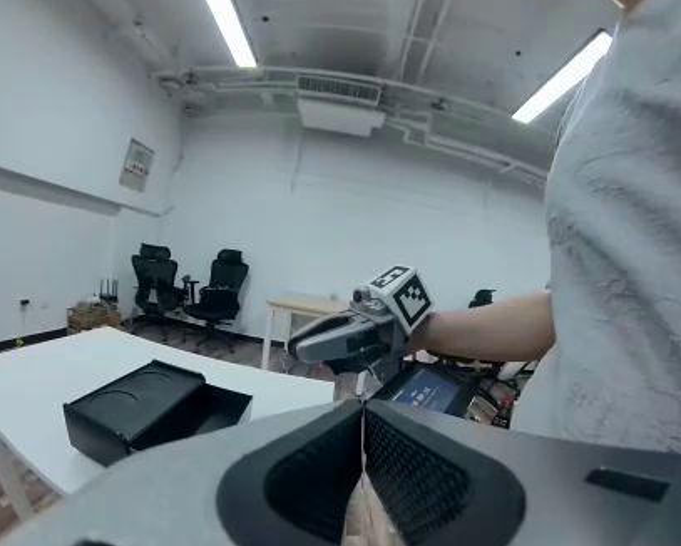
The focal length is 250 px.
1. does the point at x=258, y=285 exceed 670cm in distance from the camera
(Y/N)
N
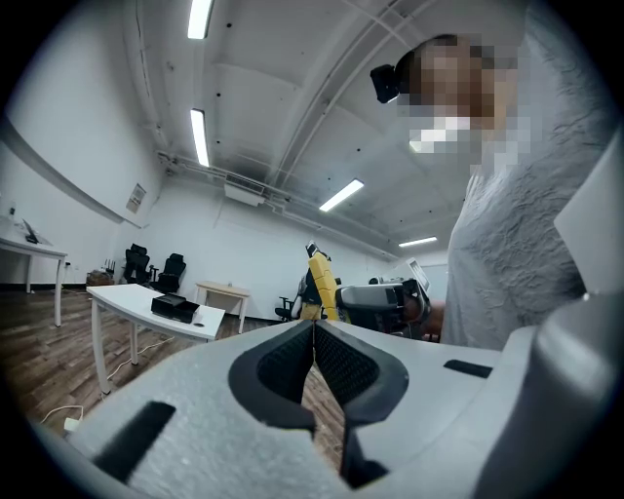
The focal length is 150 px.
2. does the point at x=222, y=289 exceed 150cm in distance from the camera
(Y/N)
Y
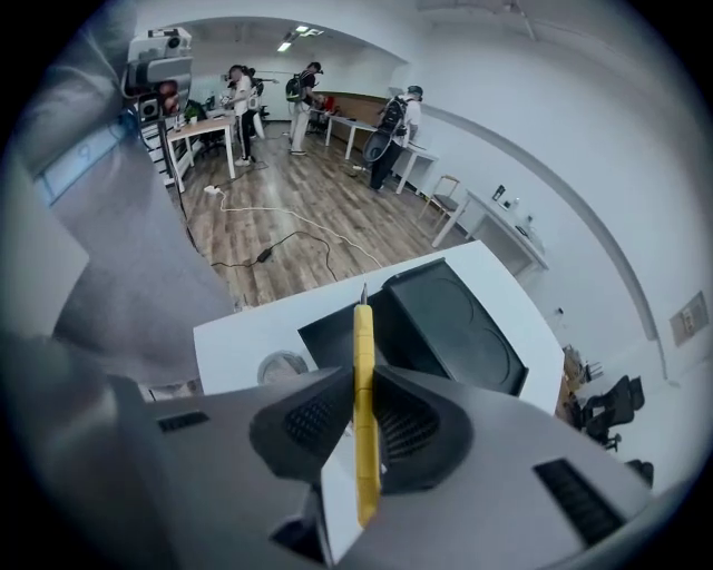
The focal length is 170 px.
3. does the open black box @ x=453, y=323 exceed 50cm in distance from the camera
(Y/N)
N
